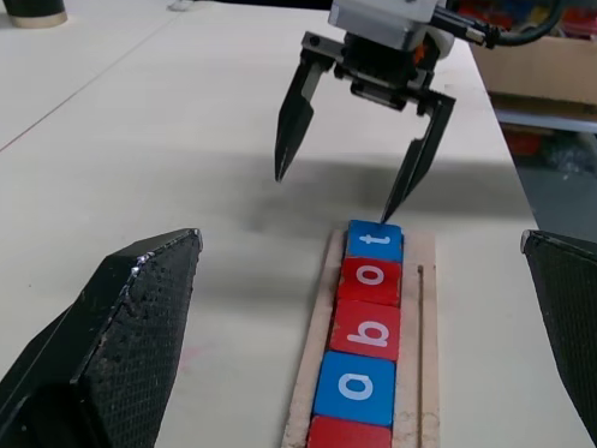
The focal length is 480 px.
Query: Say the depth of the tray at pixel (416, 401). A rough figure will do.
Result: approximately 0.21 metres
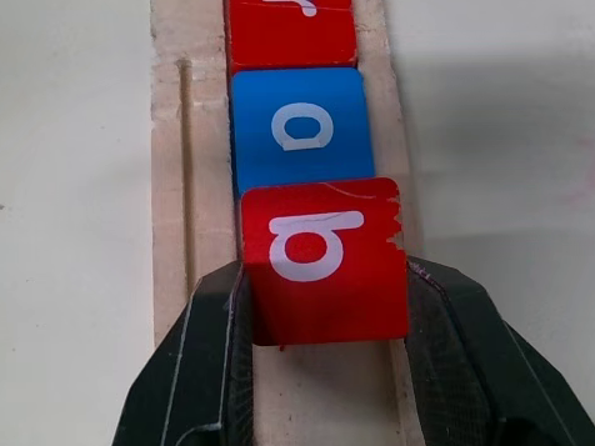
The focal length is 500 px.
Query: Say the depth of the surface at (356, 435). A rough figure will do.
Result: approximately 0.10 metres
